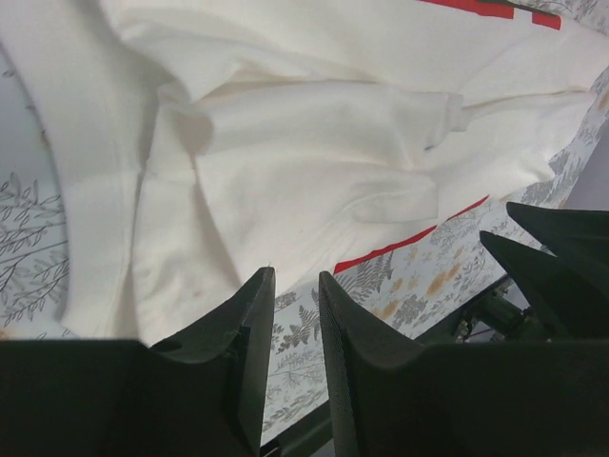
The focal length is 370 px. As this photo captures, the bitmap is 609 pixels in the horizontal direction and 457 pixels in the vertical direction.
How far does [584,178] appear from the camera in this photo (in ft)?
2.538

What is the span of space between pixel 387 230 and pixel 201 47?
211 mm

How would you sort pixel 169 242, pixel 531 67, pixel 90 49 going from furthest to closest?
1. pixel 531 67
2. pixel 169 242
3. pixel 90 49

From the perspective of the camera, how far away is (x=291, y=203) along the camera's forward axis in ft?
0.746

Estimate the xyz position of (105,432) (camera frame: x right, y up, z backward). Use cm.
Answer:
(-1.5, -1.6, -2.9)

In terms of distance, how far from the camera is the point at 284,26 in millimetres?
181

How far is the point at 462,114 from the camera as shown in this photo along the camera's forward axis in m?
0.326

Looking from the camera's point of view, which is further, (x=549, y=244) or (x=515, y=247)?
(x=515, y=247)

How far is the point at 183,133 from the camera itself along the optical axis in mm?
177

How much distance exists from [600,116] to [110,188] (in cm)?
79.7

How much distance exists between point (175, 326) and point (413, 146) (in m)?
0.209

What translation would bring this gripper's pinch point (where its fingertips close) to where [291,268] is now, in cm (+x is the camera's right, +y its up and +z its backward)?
(-0.2, -0.5, -9.2)

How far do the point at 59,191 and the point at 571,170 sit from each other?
2.720ft

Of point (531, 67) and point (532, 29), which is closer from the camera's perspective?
point (532, 29)

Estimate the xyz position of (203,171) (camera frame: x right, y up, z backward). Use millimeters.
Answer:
(-47, 30, -188)

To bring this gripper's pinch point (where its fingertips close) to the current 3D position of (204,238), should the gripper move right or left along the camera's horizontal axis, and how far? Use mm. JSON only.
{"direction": "left", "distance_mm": 52}

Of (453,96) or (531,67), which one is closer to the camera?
(453,96)

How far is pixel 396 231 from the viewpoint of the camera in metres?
0.316

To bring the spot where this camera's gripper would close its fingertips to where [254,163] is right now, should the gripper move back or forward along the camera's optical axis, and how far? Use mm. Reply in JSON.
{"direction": "forward", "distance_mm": 54}

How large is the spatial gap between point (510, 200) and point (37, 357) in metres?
0.618

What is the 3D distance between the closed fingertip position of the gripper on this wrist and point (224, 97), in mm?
84

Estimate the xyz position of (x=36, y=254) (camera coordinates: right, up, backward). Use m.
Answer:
(-0.118, -0.010, -0.168)

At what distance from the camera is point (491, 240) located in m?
0.281

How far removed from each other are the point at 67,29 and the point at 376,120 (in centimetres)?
16.6

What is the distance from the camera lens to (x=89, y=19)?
0.138m

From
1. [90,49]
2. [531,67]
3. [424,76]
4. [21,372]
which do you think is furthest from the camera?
[531,67]

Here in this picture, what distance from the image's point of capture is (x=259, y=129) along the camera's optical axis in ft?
0.612
